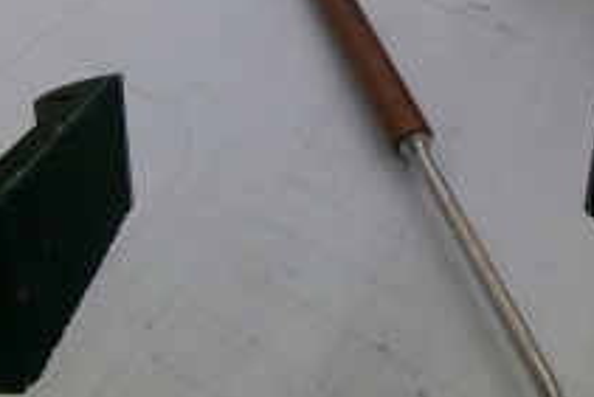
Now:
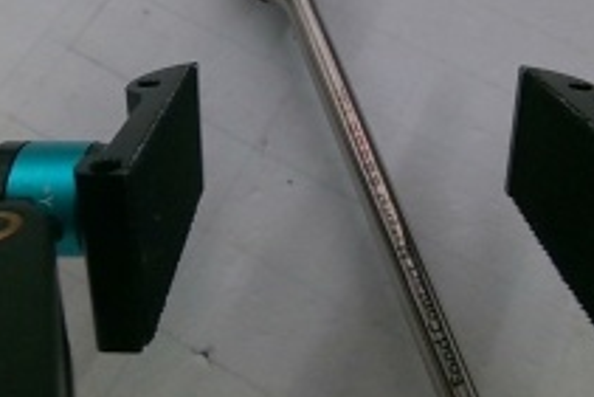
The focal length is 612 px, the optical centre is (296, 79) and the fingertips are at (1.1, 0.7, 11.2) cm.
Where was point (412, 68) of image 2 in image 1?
[484, 197]
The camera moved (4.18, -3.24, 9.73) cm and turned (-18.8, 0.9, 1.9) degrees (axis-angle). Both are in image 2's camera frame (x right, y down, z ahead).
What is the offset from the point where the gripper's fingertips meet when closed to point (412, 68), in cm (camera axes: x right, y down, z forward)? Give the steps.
Match in image 1: (484, 197)
Lens distortion: small
With the camera's turn undone = (484, 197) rotated by (18.8, -0.9, -1.9) degrees = (473, -12)
Shift in y = -12 - 68 = -80 px
Pixels from centre = -12 - 79 = -91 px
Depth = (focal length * move down - pixels from centre * move ahead) / shift = (612 * (-3.24) - (-91) * 9.73) / (-80) = (-1982.88 - (-885.43)) / (-80) = -1097.45 / (-80) = 13.7 cm
Right of the camera = (x - centre x) * depth / focal length = (412 - 296) * 13.7 / 612 = 2.6 cm
Down from the camera = (y - centre y) * depth / focal length = (68 - 79) * 13.7 / 612 = -0.2 cm
Offset = (right, down, depth) - fingertips = (2.6, -0.2, 13.7) - (1.1, 0.7, 11.2) = (1.5, -0.9, 2.5) cm
Would closing now pinch that exact spot? no
